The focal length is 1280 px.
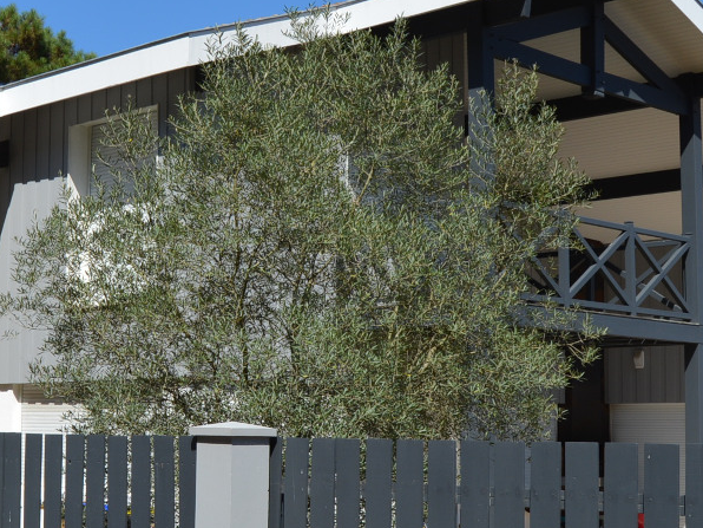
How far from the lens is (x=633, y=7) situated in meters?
12.9

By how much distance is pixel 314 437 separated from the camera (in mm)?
6658

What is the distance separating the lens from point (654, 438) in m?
17.2

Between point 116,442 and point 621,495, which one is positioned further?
point 116,442

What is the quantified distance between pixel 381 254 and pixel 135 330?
180 centimetres

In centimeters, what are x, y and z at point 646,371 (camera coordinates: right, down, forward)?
(385, 142, 1776)

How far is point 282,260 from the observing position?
837cm

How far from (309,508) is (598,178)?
1082 centimetres

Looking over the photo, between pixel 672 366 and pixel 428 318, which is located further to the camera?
pixel 672 366

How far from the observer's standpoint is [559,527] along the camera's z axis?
5669 millimetres

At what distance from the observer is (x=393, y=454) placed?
6.16m

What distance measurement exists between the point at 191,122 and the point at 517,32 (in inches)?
154

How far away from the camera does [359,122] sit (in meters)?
8.81

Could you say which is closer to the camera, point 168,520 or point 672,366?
point 168,520

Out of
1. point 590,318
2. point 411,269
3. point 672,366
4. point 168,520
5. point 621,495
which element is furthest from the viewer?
point 672,366

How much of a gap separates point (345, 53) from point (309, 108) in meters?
0.65

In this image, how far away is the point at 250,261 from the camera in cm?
835

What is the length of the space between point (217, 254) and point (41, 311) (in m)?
1.69

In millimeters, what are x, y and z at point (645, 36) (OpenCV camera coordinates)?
(2894, -2275, 13411)

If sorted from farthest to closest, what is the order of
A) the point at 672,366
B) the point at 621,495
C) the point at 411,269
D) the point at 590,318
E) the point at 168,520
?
the point at 672,366
the point at 590,318
the point at 411,269
the point at 168,520
the point at 621,495

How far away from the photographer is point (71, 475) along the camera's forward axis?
23.6ft

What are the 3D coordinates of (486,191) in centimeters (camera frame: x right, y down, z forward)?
(93, -51, 931)

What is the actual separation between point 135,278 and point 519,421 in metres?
2.71
